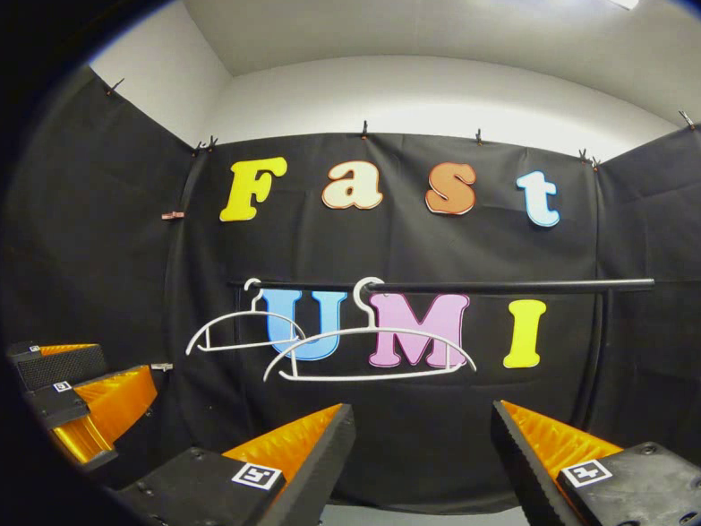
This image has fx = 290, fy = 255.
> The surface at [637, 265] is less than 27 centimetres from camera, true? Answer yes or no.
No
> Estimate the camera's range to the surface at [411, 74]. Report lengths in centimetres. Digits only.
148.0
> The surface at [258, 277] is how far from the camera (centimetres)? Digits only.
103.8
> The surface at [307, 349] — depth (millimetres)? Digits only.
933
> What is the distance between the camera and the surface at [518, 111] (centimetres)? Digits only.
131.8
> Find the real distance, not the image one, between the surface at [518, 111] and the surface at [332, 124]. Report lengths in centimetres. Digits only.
112.5
